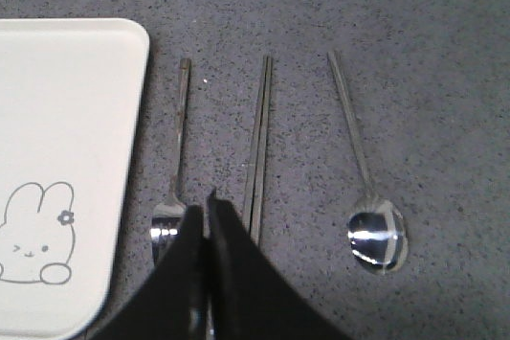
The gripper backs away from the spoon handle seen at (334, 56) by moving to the left.
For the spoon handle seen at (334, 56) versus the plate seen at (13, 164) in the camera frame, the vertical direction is up.
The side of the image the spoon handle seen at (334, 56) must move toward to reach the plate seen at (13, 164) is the left.
